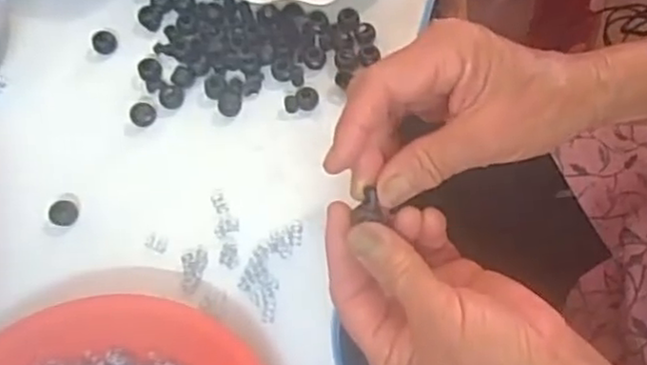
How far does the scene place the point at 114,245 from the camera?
1.424 ft

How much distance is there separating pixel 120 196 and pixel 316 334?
0.153 m

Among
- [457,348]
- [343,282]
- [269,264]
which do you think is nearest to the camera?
[457,348]

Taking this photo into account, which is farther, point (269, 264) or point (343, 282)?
point (269, 264)

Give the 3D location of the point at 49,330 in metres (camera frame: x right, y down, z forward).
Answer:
(-0.146, 0.081, 0.398)

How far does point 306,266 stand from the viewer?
1.371 ft

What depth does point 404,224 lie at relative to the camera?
33.0cm

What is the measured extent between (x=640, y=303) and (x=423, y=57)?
21.2 cm

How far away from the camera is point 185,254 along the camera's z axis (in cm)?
42.4

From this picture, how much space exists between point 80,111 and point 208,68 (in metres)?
0.088

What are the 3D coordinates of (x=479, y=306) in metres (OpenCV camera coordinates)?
(0.073, 0.057, 0.304)

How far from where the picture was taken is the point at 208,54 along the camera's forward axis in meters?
0.474

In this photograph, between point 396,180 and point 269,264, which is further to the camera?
point 269,264

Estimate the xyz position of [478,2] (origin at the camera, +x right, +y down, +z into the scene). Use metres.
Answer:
(0.317, -0.366, 1.329)

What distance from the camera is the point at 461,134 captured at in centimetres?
30.6

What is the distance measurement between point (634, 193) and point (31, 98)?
41.9 cm

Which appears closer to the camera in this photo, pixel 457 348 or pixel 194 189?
pixel 457 348

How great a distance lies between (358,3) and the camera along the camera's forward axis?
486mm

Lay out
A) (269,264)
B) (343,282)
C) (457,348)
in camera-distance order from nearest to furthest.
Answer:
(457,348) < (343,282) < (269,264)

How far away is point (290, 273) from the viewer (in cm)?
41.6

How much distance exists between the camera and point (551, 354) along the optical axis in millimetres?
298

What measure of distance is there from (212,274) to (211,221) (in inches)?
1.34

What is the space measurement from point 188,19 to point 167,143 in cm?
9.3
